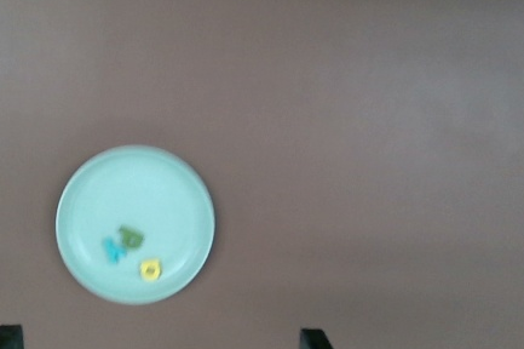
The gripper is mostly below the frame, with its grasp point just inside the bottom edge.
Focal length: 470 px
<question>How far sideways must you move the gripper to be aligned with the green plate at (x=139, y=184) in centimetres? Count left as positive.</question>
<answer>+5.8</answer>
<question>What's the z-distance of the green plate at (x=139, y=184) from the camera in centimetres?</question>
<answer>60.1</answer>
